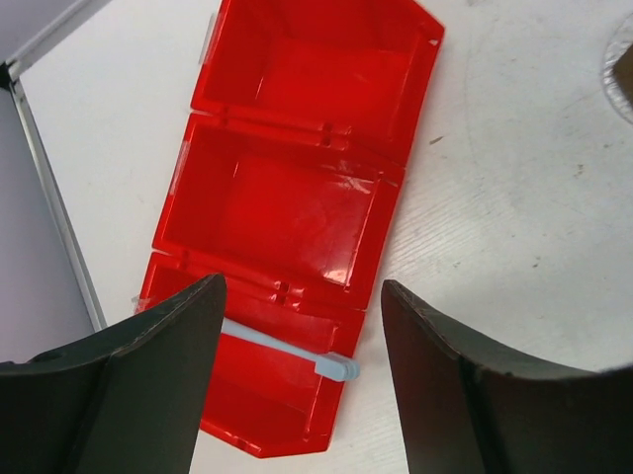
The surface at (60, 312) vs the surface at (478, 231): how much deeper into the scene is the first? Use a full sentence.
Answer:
Compared with the surface at (478, 231), the surface at (60, 312) is farther from the lens by 13.9 centimeters.
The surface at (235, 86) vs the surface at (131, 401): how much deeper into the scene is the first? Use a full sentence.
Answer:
Compared with the surface at (131, 401), the surface at (235, 86) is farther from the lens by 27.0 centimeters.
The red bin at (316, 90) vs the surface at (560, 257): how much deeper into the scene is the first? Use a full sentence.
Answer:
Compared with the surface at (560, 257), the red bin at (316, 90) is farther from the lens by 6.7 centimeters.
